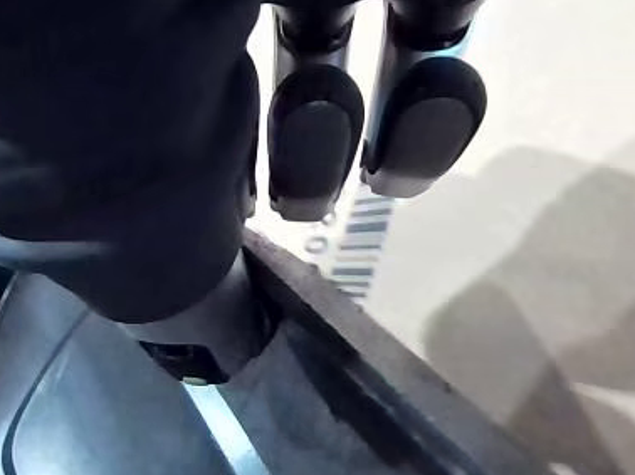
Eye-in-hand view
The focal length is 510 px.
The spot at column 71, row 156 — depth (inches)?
About 2.4in.
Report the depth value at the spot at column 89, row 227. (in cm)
Depth: 7.2cm.
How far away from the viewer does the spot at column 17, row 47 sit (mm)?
Approximately 49mm.
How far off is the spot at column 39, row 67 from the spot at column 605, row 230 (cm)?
Estimated: 16.0cm.
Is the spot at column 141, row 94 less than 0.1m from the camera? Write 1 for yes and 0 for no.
1
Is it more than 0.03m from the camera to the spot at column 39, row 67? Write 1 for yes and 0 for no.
1
